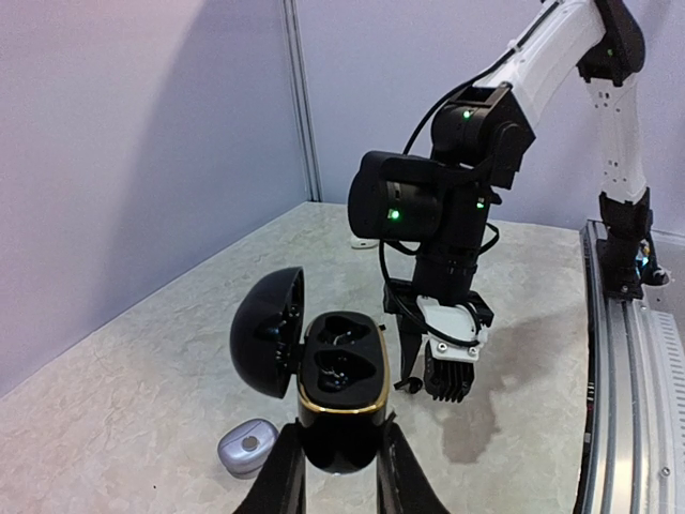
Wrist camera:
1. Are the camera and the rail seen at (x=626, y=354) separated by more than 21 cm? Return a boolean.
true
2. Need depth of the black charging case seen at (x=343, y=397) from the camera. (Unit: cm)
From where the picture was taken, the black charging case seen at (x=343, y=397) is about 7.7 cm away.
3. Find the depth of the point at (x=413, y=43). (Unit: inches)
In this image, the depth of the point at (x=413, y=43) is roughly 28.5 in.
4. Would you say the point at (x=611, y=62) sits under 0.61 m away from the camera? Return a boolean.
true
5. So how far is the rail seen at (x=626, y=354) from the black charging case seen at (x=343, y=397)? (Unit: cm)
Going straight from the rail seen at (x=626, y=354) to the black charging case seen at (x=343, y=397) covers 44.9 cm.
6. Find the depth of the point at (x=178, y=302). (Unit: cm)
The point at (x=178, y=302) lies at roughly 58.9 cm from the camera.
